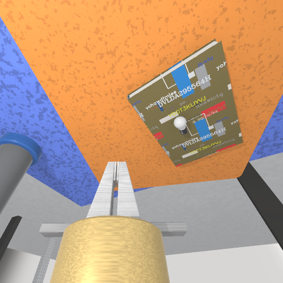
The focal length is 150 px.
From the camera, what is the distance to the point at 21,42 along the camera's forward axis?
18.8cm

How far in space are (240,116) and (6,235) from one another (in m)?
2.919

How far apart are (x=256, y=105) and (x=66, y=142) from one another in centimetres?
37.7

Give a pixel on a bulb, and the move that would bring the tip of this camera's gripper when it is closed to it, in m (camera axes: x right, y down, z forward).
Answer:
(181, 124), offset (0.089, -0.051, 0.108)

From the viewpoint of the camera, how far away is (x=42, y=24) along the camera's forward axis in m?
0.178

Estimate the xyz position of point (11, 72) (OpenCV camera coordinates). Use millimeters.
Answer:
(-205, -108, 212)

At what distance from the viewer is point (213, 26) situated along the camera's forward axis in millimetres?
202

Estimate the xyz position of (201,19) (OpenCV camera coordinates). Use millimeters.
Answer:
(73, -153, 196)

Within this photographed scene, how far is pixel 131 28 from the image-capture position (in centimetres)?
19.3

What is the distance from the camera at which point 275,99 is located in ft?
0.930

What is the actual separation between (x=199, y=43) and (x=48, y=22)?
20.0 cm

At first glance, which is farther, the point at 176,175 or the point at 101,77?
the point at 176,175

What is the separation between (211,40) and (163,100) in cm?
9.7

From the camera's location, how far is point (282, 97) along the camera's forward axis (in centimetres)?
28.5

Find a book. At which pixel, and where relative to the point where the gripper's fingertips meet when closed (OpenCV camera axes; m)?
(192,100), offset (0.105, -0.089, 0.103)

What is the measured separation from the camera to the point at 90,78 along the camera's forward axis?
8.99 inches

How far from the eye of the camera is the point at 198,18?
195 mm

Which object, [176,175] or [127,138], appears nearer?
[127,138]

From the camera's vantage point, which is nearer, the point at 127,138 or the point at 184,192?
the point at 127,138
